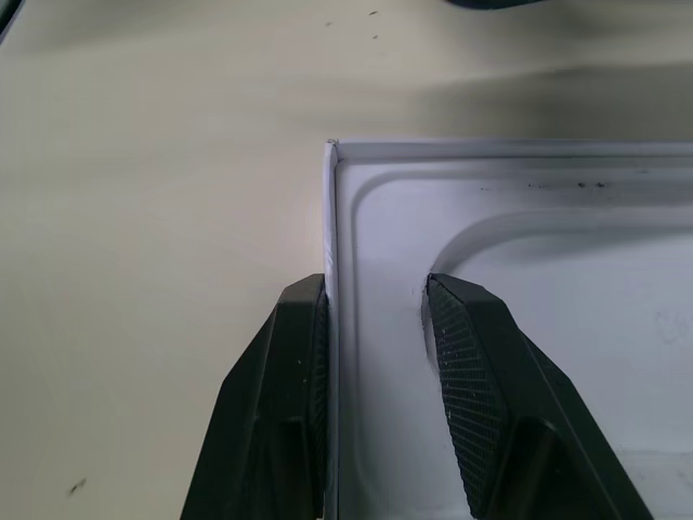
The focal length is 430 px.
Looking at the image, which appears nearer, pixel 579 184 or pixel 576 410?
pixel 576 410

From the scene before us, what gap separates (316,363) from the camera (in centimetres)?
7.0

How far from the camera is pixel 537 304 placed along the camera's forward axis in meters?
0.105

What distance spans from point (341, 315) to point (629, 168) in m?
0.091

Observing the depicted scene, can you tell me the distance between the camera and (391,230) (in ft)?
0.354

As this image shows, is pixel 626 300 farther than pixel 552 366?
Yes

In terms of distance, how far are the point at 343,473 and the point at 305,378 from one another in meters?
0.032

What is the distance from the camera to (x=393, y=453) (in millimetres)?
86

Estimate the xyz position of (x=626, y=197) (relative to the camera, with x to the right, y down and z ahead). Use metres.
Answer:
(0.078, -0.017, 0.116)

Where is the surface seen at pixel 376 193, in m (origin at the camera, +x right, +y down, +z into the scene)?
(0.009, -0.017, 0.112)

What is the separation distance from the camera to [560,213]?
113 millimetres

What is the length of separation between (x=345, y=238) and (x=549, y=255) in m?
0.053

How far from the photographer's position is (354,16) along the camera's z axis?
6.78 inches

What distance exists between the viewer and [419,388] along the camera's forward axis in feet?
0.302

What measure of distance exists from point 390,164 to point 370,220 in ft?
0.061

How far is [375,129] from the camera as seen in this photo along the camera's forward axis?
148 mm

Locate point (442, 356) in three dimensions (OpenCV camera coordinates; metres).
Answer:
(0.020, 0.019, 0.085)

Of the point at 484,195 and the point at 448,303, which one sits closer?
the point at 448,303

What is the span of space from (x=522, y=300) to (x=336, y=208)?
0.169 ft

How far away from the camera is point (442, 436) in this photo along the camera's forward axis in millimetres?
88
